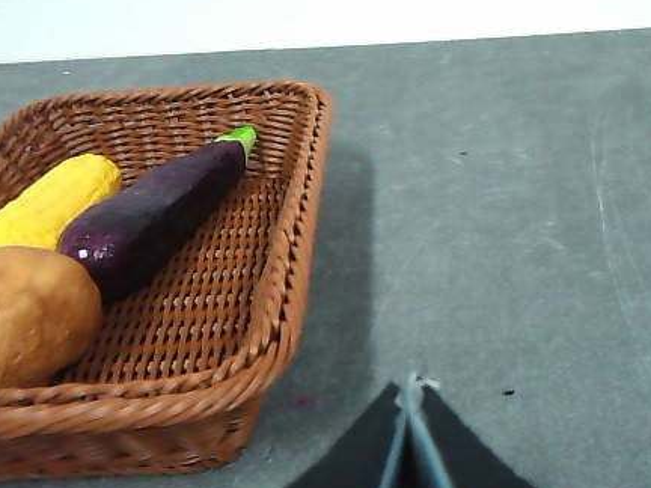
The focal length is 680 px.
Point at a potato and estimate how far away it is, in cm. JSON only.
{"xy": [14, 312], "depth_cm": 25.3}
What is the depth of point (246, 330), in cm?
31.8
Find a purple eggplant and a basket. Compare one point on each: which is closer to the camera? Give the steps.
Purple eggplant: pixel (124, 237), depth ≈ 31.5 cm
Basket: pixel (160, 399), depth ≈ 20.9 cm
Depths: 20.9 < 31.5
Closer: basket
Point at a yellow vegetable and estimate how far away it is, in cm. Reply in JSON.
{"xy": [88, 178], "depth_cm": 37.0}
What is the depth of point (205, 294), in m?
0.341
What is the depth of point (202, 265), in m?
0.363
